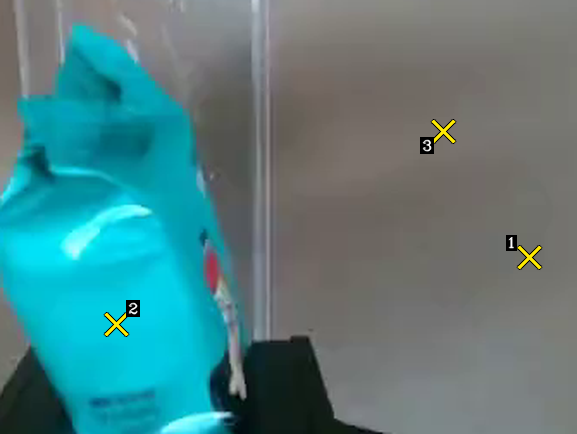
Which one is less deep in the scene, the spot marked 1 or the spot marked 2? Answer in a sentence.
Looking at the spot marked 1 and the spot marked 2, the camera sits closer to the spot marked 2.
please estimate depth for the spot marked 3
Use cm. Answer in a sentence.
Relative to the camera, the spot marked 3 sits at a depth of 22.7 cm.
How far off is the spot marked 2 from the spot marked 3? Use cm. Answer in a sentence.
The distance from the spot marked 3 to the spot marked 2 is 15.4 cm.
